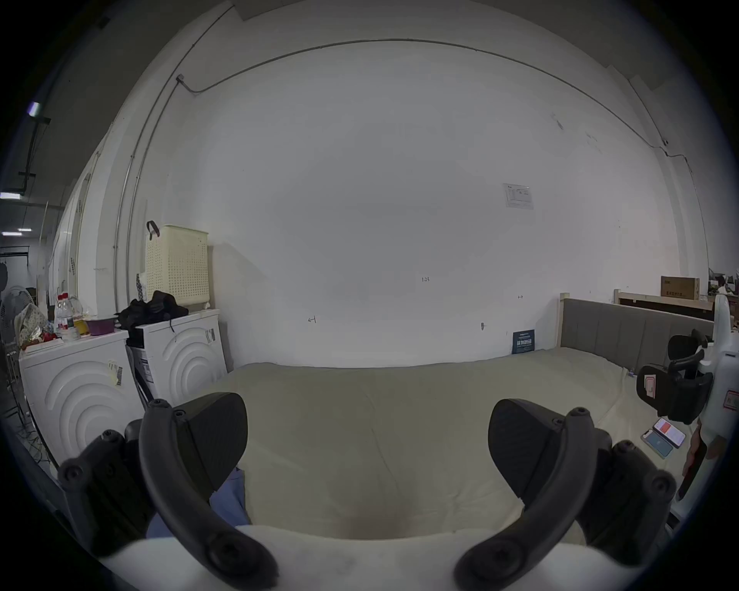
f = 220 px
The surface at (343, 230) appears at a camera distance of 46 in.
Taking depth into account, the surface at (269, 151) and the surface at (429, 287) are 54 in apart.
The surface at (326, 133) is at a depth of 44 in.
